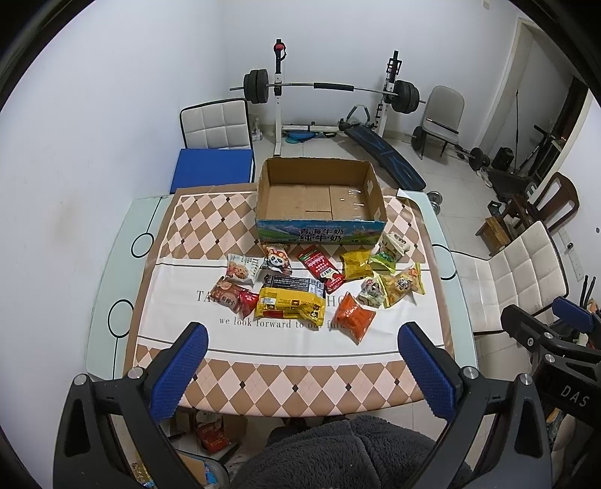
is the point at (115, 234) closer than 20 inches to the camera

no

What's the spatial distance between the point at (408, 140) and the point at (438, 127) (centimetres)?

50.9

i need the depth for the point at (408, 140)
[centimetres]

221.4

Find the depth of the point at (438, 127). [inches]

68.0

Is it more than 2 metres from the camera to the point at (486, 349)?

no

